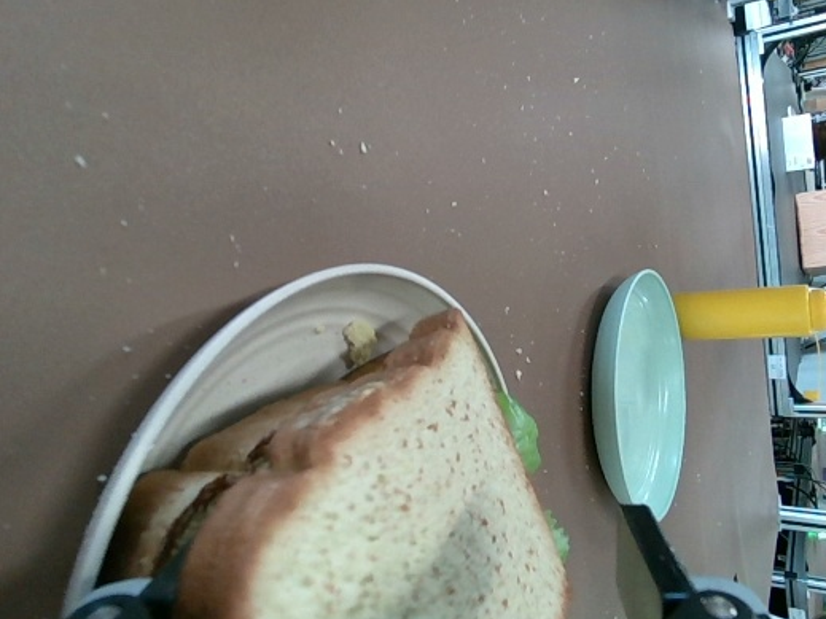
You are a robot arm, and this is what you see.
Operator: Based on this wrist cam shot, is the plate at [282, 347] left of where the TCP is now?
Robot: yes
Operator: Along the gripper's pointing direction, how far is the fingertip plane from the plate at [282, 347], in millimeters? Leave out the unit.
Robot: 34
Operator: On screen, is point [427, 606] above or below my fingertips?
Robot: below
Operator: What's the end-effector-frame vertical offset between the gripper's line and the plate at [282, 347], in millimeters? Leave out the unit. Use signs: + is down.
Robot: -39
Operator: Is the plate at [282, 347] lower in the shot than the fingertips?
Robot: no
